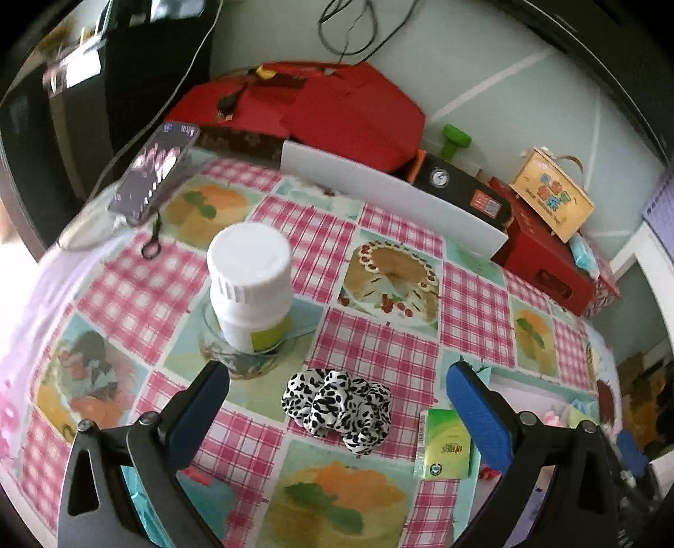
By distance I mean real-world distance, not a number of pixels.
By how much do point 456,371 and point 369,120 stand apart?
0.362m

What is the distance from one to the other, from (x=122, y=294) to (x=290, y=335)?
0.181m

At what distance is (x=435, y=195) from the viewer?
1.184 ft

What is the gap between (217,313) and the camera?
158 millimetres

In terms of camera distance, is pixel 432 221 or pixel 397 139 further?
pixel 432 221

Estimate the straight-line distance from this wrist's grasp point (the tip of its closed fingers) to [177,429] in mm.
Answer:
86

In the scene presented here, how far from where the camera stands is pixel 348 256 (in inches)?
11.43

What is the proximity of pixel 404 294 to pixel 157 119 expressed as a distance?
57.0 centimetres

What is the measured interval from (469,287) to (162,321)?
1.172 ft

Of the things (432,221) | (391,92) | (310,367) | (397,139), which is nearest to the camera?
(310,367)

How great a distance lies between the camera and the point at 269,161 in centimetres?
50.8

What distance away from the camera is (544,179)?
407mm

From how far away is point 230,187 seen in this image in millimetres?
309

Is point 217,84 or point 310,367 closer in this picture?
point 310,367

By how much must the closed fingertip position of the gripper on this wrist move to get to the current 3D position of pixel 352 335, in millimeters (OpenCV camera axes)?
(16, 7, 109)

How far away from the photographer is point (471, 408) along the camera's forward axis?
0.079 metres

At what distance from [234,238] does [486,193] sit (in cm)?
38.7

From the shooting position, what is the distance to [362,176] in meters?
0.371

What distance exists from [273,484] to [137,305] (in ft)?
0.653

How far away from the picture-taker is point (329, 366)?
0.715ft

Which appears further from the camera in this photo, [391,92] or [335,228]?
[391,92]

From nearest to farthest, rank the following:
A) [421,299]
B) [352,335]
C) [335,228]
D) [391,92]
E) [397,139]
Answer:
[352,335], [421,299], [335,228], [397,139], [391,92]

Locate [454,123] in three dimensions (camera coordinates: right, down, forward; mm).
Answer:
(293, -412, 493)

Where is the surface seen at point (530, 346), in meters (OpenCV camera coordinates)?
(0.277, 0.080, 0.285)

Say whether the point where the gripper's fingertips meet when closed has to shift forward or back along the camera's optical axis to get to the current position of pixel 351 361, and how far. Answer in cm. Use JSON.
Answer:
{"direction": "forward", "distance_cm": 9.4}

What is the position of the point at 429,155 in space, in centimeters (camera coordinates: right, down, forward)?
(13.7, -19.8, 32.6)

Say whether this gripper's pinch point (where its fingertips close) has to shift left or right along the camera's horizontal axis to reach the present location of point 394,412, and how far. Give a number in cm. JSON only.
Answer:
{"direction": "right", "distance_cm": 5.2}
